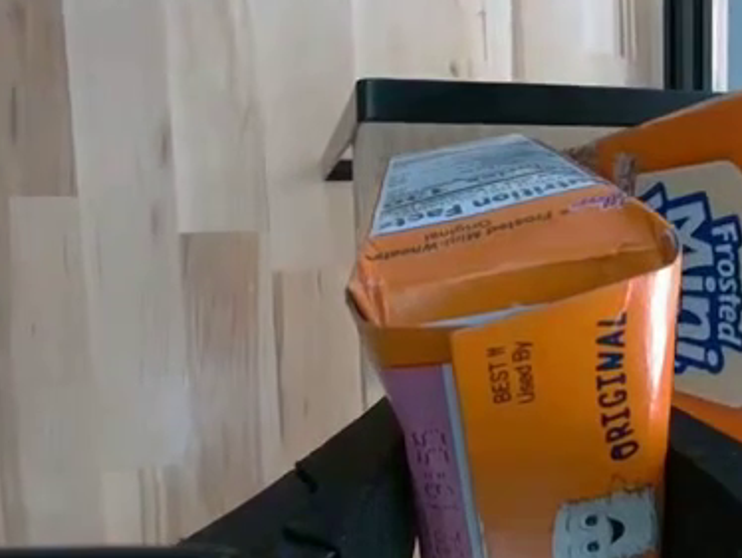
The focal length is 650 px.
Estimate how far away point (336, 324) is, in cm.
34.8
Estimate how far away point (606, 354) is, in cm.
7.3
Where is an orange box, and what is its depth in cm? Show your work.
Location: (512, 292)
Endpoints: (389, 396), (669, 396)
Apparent size = 669 - 389 = 280 px
Actual size: about 3.3 cm
Distance = focal length * actual size / apparent size = 650 * 3.3 / 280 = 7.7 cm
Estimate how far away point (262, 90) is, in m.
0.327
